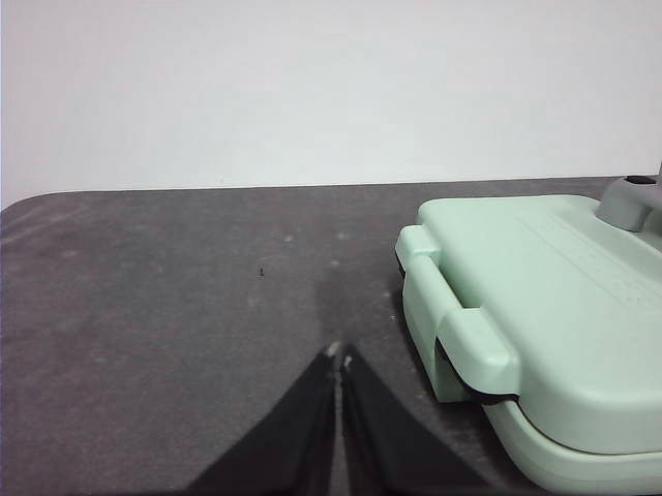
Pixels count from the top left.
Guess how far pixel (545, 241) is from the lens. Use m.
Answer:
Around 0.333 meters.
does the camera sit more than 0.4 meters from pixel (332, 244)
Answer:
yes
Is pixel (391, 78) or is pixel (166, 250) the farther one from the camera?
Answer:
I think pixel (391, 78).
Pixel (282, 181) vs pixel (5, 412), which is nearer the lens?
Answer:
That's pixel (5, 412).
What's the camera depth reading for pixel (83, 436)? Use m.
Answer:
Its depth is about 0.281 meters.
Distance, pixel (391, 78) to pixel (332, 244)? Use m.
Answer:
Roughly 0.293 meters.
